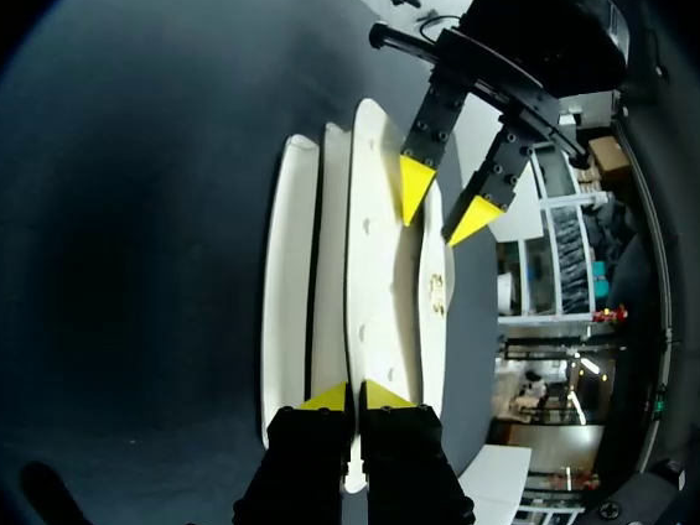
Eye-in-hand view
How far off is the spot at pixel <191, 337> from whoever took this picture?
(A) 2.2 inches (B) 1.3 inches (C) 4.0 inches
C
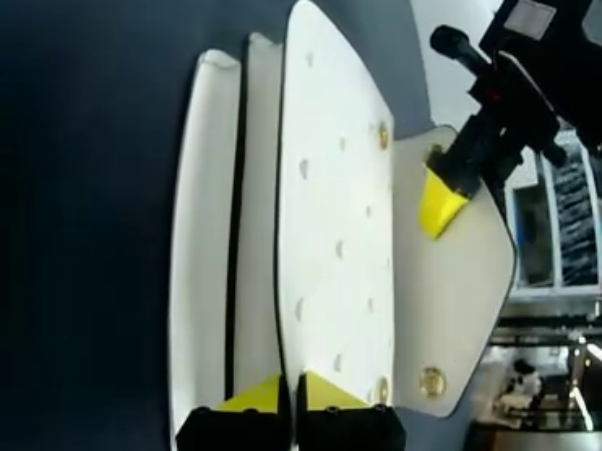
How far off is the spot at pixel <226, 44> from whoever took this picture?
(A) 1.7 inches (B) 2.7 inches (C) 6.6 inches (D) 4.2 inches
C
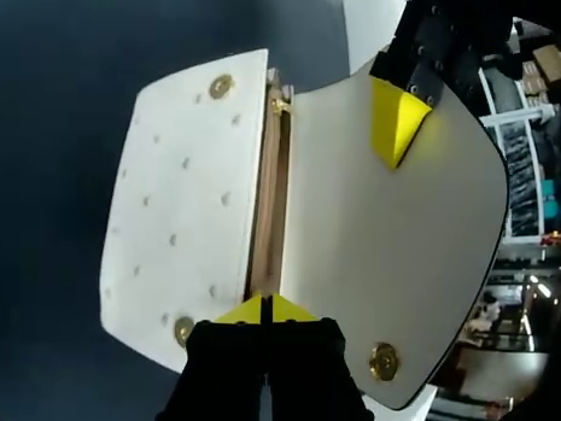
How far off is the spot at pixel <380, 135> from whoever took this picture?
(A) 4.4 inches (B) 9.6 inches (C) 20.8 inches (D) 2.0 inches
A
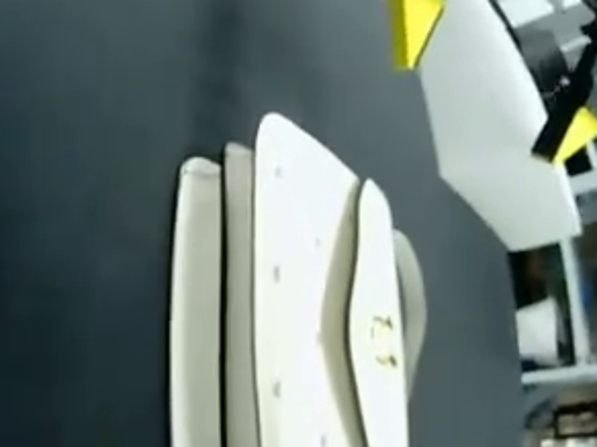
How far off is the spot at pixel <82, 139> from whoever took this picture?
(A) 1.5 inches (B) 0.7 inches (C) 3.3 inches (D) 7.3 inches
D
